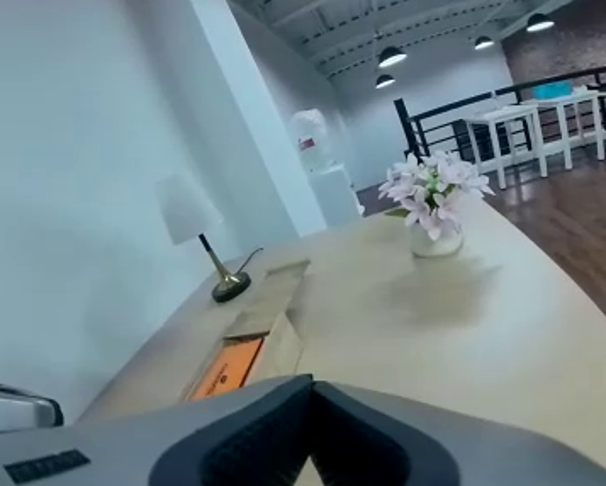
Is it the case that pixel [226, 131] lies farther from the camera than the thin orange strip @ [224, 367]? Yep
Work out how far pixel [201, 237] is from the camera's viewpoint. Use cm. About 71.2 cm.
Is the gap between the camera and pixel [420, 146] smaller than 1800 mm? Nope
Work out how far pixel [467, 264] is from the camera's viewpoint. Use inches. I'd estimate 16.2 in.
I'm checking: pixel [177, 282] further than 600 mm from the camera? Yep
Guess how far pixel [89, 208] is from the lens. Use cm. Maybe 64.3 cm.
